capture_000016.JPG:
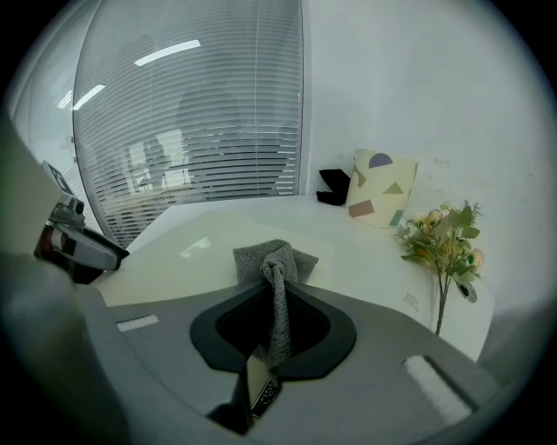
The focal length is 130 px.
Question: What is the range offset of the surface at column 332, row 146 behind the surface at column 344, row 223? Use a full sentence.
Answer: Taking the surface at column 344, row 223 as the reference, the surface at column 332, row 146 is farther away by 97 millimetres.

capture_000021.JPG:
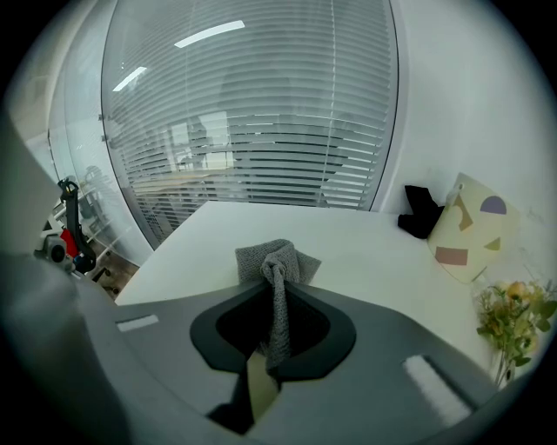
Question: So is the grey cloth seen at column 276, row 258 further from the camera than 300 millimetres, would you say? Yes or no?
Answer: no

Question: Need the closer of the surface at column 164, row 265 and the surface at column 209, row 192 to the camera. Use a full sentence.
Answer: Out of the surface at column 164, row 265 and the surface at column 209, row 192, closest to the camera is the surface at column 164, row 265.

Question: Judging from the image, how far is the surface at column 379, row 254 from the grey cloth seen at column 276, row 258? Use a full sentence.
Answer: The actual distance between the surface at column 379, row 254 and the grey cloth seen at column 276, row 258 is close to 214 millimetres.

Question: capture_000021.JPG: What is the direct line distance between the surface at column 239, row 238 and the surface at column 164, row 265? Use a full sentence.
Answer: The surface at column 164, row 265 lies at a distance from the surface at column 239, row 238 of about 148 millimetres.

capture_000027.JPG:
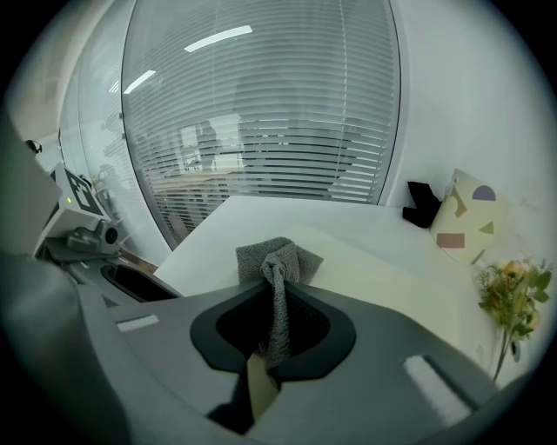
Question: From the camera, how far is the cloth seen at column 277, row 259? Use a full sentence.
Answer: The cloth seen at column 277, row 259 sits 117 millimetres from the camera.

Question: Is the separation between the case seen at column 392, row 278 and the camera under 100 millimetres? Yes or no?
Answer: no

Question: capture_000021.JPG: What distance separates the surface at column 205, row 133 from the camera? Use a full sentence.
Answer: Relative to the camera, the surface at column 205, row 133 sits at a depth of 302 millimetres.

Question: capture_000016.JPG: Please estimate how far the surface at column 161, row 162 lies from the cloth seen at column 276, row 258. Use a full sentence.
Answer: The distance of the surface at column 161, row 162 from the cloth seen at column 276, row 258 is about 559 millimetres.

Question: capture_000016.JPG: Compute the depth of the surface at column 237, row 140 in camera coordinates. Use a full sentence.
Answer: In camera coordinates, the surface at column 237, row 140 has a depth of 400 millimetres.

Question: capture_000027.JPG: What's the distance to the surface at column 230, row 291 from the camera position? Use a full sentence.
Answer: The estimated depth of the surface at column 230, row 291 from the camera is 83 millimetres.

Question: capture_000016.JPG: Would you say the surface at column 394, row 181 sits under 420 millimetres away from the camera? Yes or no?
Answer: yes

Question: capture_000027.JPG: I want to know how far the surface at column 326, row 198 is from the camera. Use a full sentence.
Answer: The range from the camera to the surface at column 326, row 198 is 428 millimetres.

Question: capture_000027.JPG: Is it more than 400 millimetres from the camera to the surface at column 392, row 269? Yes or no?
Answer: no

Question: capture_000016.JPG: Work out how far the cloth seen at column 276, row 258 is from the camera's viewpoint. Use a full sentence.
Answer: The depth of the cloth seen at column 276, row 258 is 120 millimetres.

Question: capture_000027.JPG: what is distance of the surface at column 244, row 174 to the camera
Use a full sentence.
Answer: The distance from the camera to the surface at column 244, row 174 comes out to 428 millimetres.

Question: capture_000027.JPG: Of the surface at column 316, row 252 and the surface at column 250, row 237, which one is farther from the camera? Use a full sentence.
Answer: Comparing how far the surface at column 250, row 237 and the surface at column 316, row 252 are from the camera, the farther is the surface at column 250, row 237.

